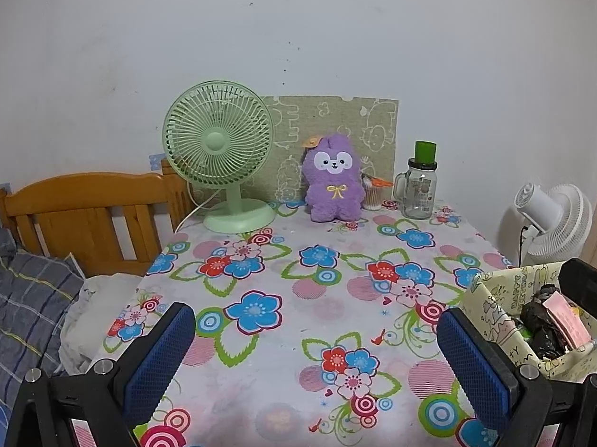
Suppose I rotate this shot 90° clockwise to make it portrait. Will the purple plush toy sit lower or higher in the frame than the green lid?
higher
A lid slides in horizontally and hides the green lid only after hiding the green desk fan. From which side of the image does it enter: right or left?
left
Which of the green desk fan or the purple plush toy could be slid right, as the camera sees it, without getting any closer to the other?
the purple plush toy
